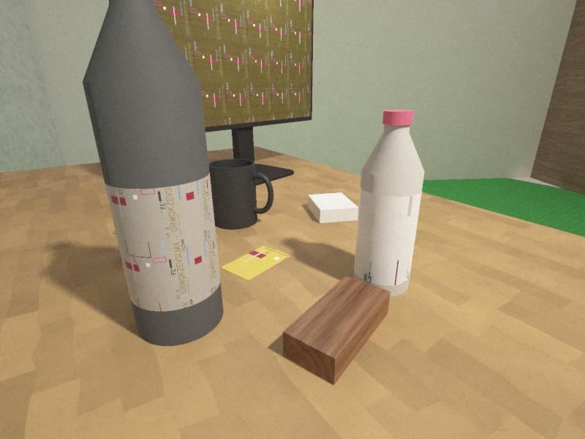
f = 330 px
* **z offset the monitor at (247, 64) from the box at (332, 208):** 23.3 centimetres
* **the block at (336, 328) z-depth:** 29.2 centimetres
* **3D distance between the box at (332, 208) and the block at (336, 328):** 32.6 centimetres
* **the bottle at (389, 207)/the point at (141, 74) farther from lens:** the bottle at (389, 207)
